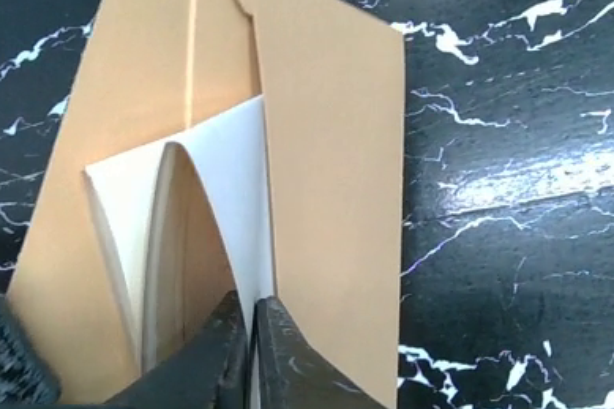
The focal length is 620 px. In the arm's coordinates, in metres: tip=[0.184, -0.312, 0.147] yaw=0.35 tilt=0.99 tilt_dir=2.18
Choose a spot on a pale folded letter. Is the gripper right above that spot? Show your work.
Pale folded letter: at (210, 188)
Spot straight below the gripper: (251, 312)
Gap right in the picture ≈ -0.006 m
Gap up in the picture ≈ 0.029 m
Picture right, in the arm's axes = (cos(yaw), sin(yaw)) = (cos(0.35), sin(0.35)) = (0.939, 0.343)
Picture up, in the arm's axes = (-sin(yaw), cos(yaw)) = (-0.343, 0.939)
Move = gap right · picture right + gap up · picture up = -0.006 · (0.939, 0.343) + 0.029 · (-0.343, 0.939) = (-0.016, 0.025) m
Target = tip + move = (0.184, -0.312) + (-0.016, 0.025) = (0.168, -0.287) m
Distance to move = √((-0.016)² + 0.025²) = 0.030 m
Lined up (within 0.02 m)? 0.030 ≥ 0.02, so no
